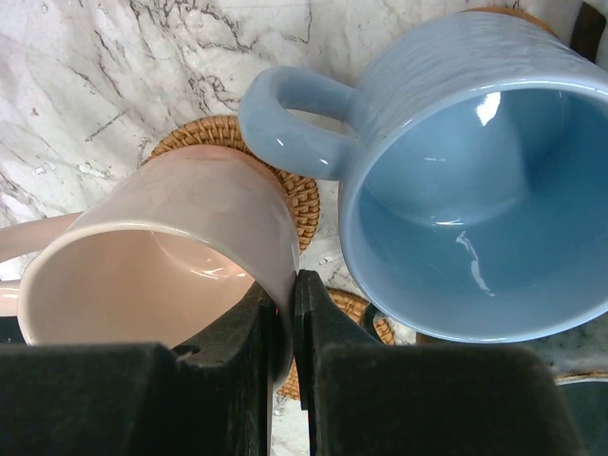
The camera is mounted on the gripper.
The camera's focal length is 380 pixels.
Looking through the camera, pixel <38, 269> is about eleven centimetres away.
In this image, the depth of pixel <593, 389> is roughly sixteen centimetres.
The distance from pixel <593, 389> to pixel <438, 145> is thirteen centimetres.
